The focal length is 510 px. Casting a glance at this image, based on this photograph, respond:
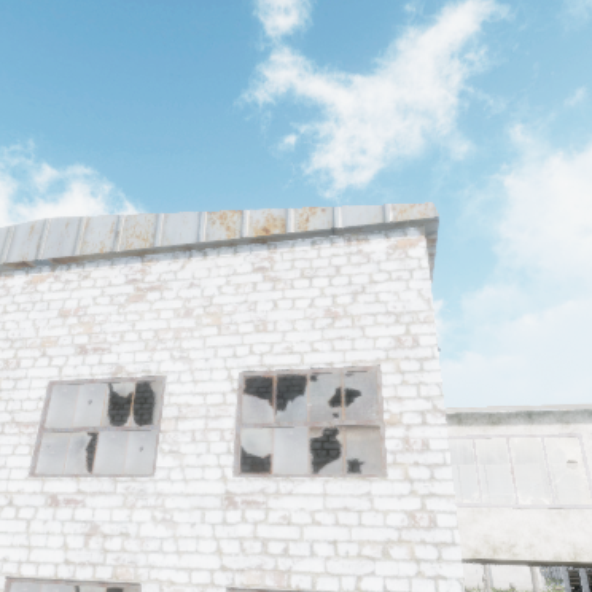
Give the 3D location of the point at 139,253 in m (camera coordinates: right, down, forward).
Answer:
(-3.83, -0.99, 12.25)

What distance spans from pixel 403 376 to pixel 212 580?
16.7 feet

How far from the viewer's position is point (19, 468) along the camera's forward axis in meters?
10.3

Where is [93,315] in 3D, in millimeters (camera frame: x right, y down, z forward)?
(-4810, 494, 11789)

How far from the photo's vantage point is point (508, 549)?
10425 mm

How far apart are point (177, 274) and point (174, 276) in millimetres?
84

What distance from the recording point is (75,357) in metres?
11.4

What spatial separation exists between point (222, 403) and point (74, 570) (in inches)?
165

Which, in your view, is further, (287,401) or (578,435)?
(287,401)

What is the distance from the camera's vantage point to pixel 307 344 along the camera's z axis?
34.3ft

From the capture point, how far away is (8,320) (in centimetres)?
1219

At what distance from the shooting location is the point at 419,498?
8774 millimetres

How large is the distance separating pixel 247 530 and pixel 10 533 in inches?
195

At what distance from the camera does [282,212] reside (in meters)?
11.7

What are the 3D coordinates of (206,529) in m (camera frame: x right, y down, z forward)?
(-1.68, 4.34, 9.14)

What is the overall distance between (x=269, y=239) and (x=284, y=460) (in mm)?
10140

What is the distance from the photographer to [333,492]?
906cm

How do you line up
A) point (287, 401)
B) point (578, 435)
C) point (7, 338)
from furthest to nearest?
point (287, 401) → point (7, 338) → point (578, 435)

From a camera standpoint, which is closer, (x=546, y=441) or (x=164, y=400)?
(x=164, y=400)

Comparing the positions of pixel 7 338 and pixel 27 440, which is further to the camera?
pixel 7 338

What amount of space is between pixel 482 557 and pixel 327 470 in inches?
325

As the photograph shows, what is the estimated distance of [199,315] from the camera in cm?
1125

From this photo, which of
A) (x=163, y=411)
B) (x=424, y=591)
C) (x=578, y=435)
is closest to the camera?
(x=424, y=591)
